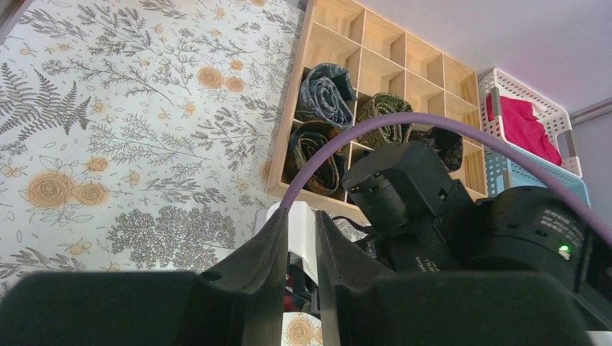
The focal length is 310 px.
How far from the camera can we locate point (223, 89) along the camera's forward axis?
49.9 cm

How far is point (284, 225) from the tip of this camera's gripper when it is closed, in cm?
2.8

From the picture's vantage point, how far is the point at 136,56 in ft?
1.490

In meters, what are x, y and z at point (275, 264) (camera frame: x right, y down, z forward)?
(-0.009, 0.025, 0.088)

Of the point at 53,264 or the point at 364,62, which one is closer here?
the point at 53,264

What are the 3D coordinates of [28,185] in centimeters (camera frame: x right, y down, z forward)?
(-32.2, 1.1, 35.4)

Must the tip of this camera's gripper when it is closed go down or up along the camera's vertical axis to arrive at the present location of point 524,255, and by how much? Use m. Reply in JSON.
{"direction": "down", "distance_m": 0.026}

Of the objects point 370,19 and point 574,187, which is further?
point 574,187

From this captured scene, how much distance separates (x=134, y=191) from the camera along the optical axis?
40.0 cm

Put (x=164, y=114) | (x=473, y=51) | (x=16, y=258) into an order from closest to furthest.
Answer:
(x=16, y=258) < (x=164, y=114) < (x=473, y=51)

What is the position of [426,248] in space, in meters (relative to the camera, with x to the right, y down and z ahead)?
(0.082, 0.050, 0.214)

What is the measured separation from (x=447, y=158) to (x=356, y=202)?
42.6 centimetres

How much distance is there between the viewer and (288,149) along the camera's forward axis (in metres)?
0.460

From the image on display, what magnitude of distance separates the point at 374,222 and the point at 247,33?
0.460m

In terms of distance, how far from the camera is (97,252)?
36.3 cm

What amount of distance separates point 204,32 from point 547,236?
53.7cm

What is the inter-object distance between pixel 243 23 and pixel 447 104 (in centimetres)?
46.8

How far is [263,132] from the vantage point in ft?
1.664

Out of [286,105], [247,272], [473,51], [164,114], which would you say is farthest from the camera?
[473,51]

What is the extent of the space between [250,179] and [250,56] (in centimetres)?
22.6

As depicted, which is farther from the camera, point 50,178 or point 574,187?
point 574,187

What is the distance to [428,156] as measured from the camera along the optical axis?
0.218 metres

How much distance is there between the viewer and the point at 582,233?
188 mm

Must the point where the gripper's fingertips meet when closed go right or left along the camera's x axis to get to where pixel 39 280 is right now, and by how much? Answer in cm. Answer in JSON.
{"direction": "left", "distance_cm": 2.7}

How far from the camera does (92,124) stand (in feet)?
1.318

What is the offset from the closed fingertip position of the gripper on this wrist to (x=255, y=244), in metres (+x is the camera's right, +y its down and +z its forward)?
(-0.014, 0.003, -0.051)

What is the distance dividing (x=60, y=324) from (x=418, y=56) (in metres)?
0.806
